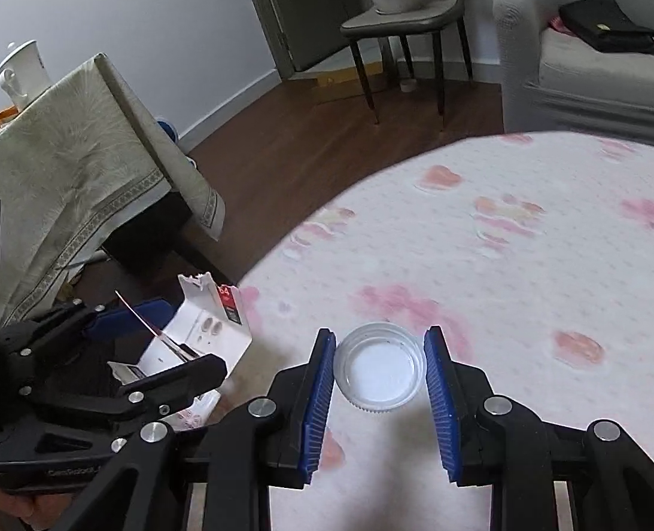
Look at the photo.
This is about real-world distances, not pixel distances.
the spot at pixel column 327, row 78 to the spot at pixel column 455, row 387 straight line: 192.0 centimeters.
the spot at pixel column 123, row 74 camera range: 146.3 centimeters.
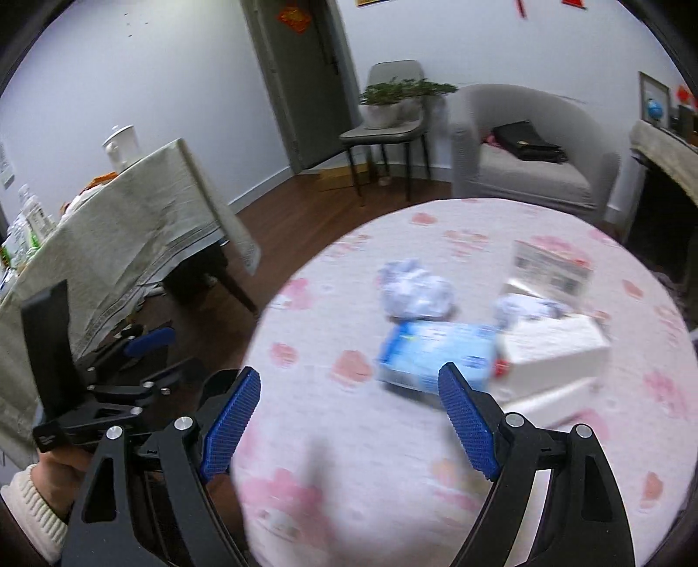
the spot at pixel column 200, row 213 to the spot at pixel column 167, row 290 straight line: 81.5 centimeters.
the spot at pixel column 291, row 268 camera range: 121.1 centimeters.
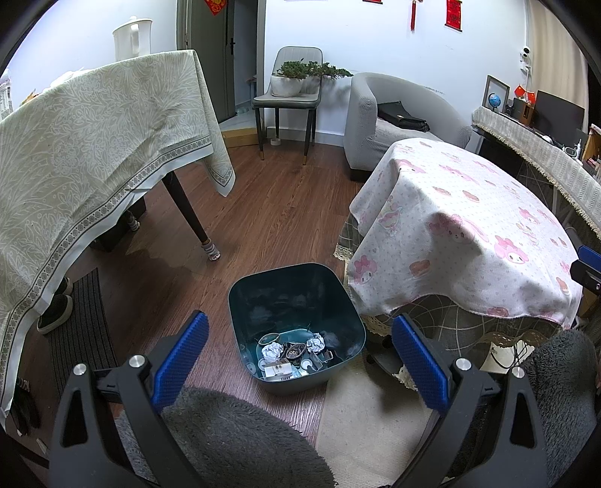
the spot at pixel column 271, row 61 to the spot at pixel column 351, row 341 straight line: 190.7 centimeters.
the spot at pixel column 199, row 122 camera range: 44.8 centimeters.
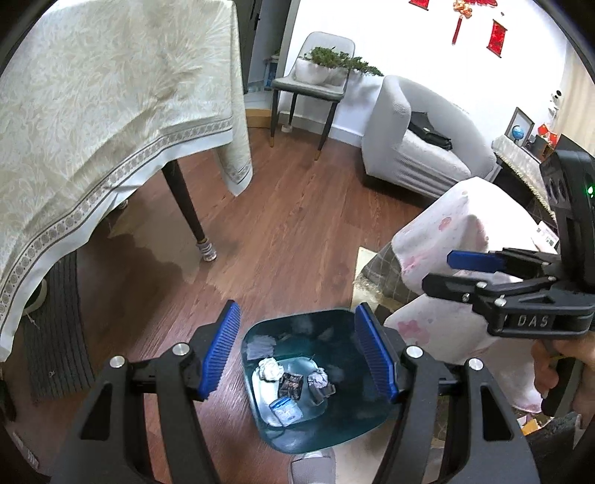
the spot at pixel column 427, row 145 to the spot at pixel column 349, row 362 straight line: 112.7 centimeters.
the spot at pixel column 349, row 362 camera range: 44.3 centimeters.
